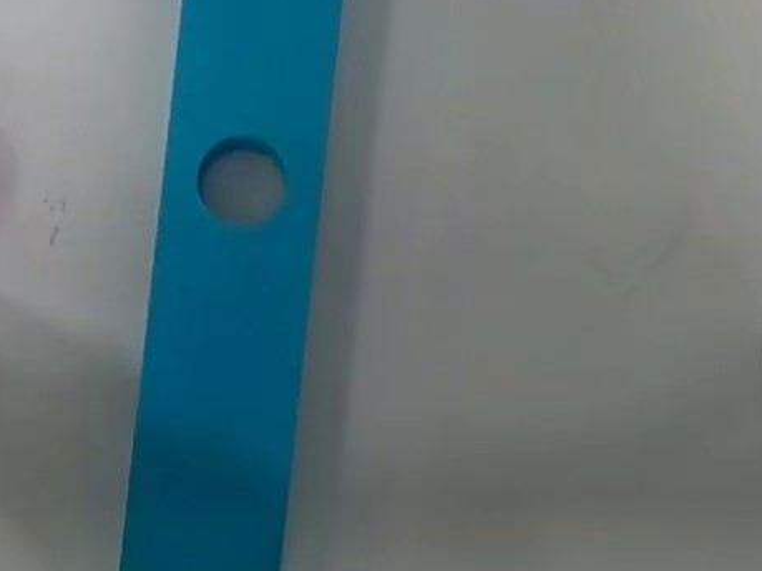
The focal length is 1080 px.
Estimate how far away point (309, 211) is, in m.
0.12
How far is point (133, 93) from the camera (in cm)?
12.8
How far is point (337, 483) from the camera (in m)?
0.13
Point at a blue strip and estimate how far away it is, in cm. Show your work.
Location: (170, 555)
Opposite edges: (159, 228), (314, 245)
Size in pixels = √((314 − 159)² + (245 − 228)²) = 156 px
Actual size ≈ 1.7 cm
Depth = focal length × actual size / size in pixels = 1080 × 1.7 / 156 = 11.8 cm
